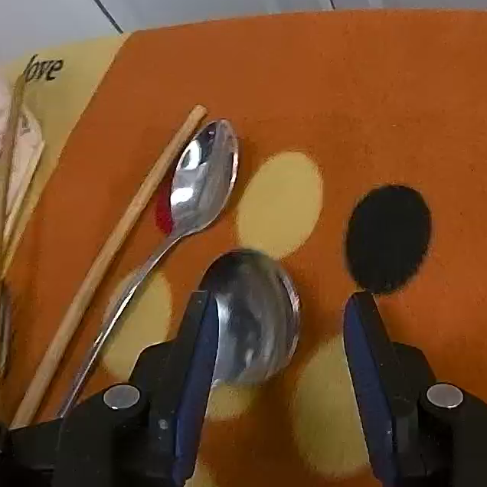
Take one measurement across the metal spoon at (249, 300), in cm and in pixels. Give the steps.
True size ≈ 4.0 cm
Endpoints: (241, 249), (262, 381)
Size in pixels = √((262 − 241)² + (381 − 249)²) = 134 px
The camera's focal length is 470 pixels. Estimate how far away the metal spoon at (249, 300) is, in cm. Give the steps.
Distance from the camera = focal length × true size / size in pixels = 470 × 4.0 / 134 = 14.0 cm
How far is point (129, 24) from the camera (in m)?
0.852
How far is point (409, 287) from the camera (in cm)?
13.2
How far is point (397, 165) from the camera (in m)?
0.154
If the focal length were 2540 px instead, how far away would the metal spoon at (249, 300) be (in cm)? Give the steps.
Distance from the camera = focal length × true size / size in pixels = 2540 × 4.0 / 134 = 75.8 cm
